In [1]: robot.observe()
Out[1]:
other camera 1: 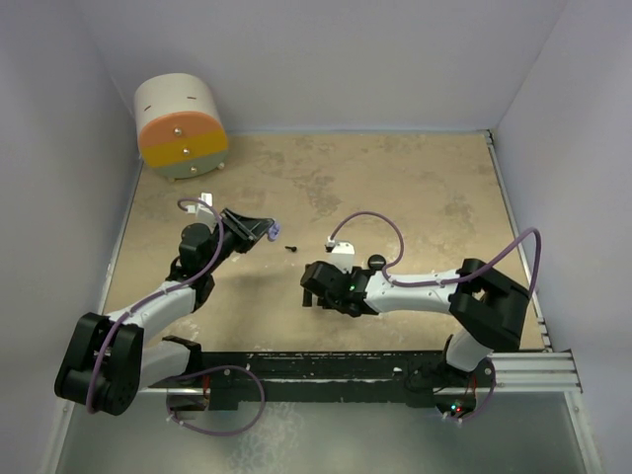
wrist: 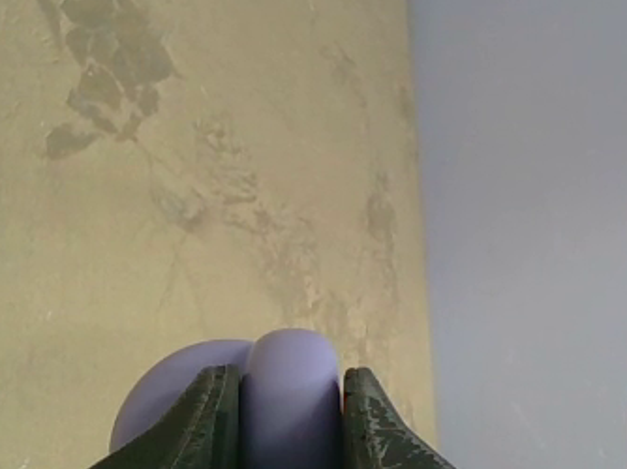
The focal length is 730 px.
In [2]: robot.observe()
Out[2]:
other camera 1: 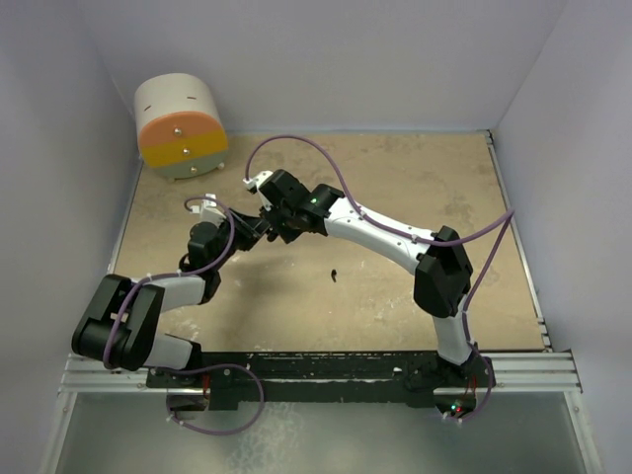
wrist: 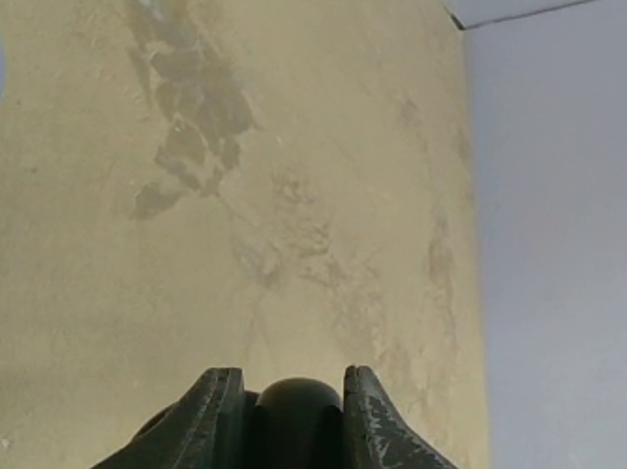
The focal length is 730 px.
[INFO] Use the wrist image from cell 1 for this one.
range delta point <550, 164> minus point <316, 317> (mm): 280
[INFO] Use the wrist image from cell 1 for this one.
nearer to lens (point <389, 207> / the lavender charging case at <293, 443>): lavender charging case at <293, 443>
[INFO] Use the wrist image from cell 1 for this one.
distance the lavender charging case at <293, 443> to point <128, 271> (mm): 235
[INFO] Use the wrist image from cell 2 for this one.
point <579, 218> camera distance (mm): 804
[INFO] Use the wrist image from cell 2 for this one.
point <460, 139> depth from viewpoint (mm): 816
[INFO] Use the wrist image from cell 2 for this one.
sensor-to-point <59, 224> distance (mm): 259
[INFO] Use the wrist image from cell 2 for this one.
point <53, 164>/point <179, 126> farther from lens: point <179, 126>
